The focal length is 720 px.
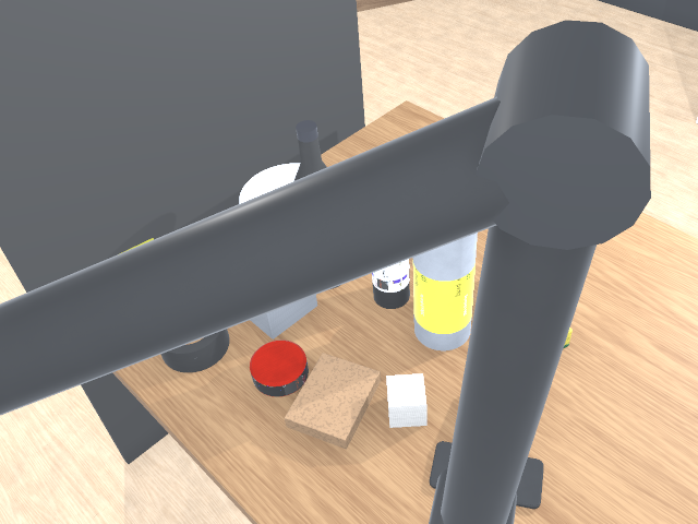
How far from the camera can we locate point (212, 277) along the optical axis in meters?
0.408

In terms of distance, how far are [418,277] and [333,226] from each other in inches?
24.81

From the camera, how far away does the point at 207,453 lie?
1.002m

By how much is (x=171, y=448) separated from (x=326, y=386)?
0.893m

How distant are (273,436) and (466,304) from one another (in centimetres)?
33.3

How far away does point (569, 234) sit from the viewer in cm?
39.1

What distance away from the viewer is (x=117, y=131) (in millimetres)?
1284

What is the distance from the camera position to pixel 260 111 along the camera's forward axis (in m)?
1.505

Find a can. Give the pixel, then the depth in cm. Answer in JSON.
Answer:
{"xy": [279, 368], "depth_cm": 105.3}

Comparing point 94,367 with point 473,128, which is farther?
point 94,367

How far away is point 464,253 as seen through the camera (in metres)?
0.957

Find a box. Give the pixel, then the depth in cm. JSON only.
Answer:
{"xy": [333, 400], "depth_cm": 101.9}

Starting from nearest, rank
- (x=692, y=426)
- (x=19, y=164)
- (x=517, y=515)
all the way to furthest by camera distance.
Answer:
(x=517, y=515) < (x=692, y=426) < (x=19, y=164)

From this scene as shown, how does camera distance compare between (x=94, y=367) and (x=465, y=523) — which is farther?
(x=465, y=523)

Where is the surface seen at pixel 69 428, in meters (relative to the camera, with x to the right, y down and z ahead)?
(-0.718, 0.427, 1.844)

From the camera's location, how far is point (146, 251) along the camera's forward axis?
1.402 ft

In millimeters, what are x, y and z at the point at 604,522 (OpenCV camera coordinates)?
(317, 323, 891)

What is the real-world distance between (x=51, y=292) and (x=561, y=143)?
1.010ft

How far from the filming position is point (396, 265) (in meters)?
1.094

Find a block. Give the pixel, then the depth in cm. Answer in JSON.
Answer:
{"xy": [406, 401], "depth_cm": 97.7}
